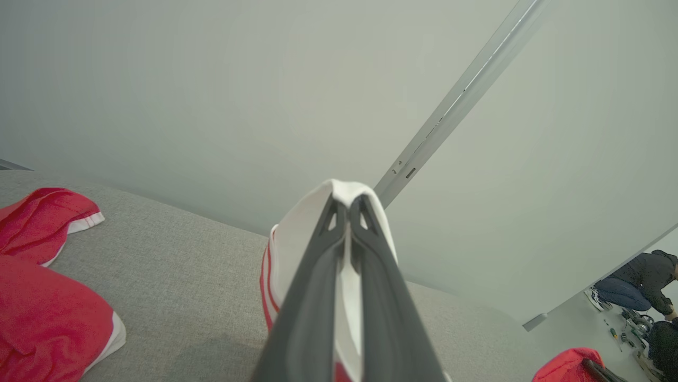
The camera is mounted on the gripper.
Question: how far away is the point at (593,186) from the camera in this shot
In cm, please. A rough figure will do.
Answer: approximately 74 cm

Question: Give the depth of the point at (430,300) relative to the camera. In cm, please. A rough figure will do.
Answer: approximately 55 cm

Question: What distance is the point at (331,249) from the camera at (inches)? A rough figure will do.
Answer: approximately 3 in

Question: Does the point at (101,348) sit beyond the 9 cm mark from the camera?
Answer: yes

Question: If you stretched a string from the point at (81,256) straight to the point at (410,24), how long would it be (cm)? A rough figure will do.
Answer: approximately 61 cm

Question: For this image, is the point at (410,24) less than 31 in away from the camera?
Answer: yes

